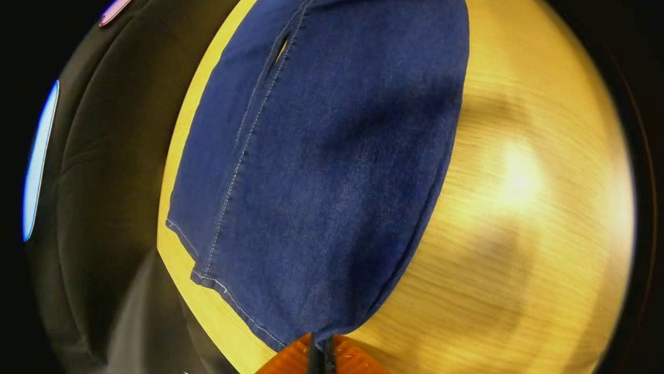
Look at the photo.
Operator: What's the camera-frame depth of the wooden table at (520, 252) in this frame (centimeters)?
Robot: 8.8 centimeters
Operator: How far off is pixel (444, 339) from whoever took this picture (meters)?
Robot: 0.100 meters
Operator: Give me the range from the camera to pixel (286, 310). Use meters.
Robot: 0.166 meters
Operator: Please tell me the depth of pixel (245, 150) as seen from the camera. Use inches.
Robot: 8.6 inches
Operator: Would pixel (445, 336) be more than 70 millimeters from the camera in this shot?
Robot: yes
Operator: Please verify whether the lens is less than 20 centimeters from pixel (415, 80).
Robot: yes
